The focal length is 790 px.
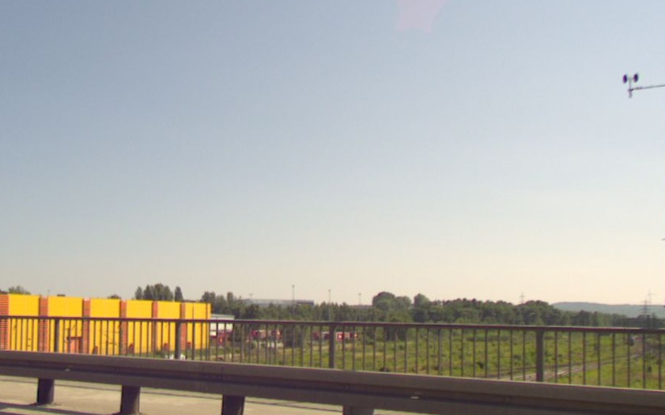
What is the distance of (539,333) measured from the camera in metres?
9.16

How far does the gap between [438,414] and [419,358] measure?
332 cm

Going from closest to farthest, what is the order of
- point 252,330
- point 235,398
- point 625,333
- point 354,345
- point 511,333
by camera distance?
point 235,398
point 625,333
point 511,333
point 354,345
point 252,330

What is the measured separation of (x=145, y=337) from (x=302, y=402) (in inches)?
202

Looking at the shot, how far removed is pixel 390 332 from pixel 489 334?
45.5 inches

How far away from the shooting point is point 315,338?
34.4 feet

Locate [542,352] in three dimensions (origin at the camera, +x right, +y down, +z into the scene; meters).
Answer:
(2.23, 1.58, 9.29)

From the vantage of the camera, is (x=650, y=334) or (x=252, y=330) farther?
(x=252, y=330)

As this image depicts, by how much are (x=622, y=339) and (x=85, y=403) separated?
6.24 metres

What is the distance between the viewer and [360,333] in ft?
33.1

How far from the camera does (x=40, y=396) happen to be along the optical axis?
34.4 feet

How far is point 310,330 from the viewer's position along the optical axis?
409 inches

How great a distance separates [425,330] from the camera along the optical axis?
31.9 feet

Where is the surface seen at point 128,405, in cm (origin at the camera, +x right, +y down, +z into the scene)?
(-258, 246, 967)

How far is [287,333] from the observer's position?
10.6 m

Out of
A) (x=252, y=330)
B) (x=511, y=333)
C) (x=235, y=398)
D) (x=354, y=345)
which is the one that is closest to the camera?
(x=235, y=398)

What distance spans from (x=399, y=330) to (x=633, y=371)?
2467 mm

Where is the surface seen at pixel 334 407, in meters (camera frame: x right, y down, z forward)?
(0.01, 1.68, 6.88)

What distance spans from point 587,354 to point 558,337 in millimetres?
338

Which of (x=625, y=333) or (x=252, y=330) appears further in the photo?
(x=252, y=330)

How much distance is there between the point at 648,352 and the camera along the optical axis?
872 centimetres

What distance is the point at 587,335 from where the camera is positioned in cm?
891

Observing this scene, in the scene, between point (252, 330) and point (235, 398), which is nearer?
point (235, 398)
